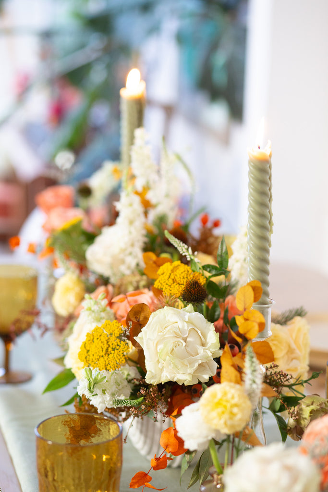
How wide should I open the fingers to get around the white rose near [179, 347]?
around 0.084 metres
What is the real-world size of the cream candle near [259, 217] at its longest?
around 0.159 metres
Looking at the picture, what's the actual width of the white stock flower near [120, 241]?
around 0.059 metres
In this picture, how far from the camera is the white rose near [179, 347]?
around 0.745 metres
